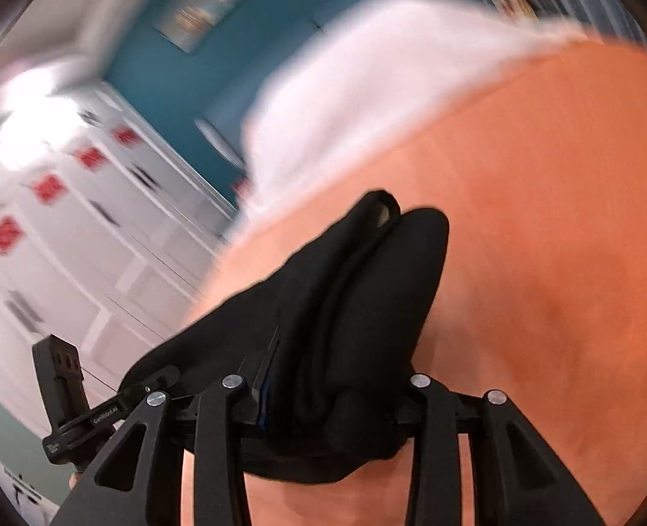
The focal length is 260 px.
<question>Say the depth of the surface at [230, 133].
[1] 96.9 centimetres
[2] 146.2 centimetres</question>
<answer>2</answer>
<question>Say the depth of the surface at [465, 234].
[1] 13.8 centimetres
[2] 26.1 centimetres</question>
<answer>2</answer>
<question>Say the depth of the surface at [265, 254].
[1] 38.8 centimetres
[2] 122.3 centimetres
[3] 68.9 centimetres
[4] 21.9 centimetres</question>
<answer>3</answer>
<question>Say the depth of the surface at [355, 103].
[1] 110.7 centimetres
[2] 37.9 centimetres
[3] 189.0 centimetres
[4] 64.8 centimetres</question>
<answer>4</answer>
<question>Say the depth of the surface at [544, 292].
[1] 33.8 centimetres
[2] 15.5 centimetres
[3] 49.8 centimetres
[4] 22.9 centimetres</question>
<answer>2</answer>
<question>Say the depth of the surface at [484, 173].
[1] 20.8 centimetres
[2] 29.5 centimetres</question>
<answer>2</answer>
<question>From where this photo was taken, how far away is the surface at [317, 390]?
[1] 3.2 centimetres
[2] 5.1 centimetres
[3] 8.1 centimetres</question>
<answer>3</answer>
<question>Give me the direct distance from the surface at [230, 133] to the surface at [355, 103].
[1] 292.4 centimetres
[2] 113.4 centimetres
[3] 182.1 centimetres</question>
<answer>2</answer>
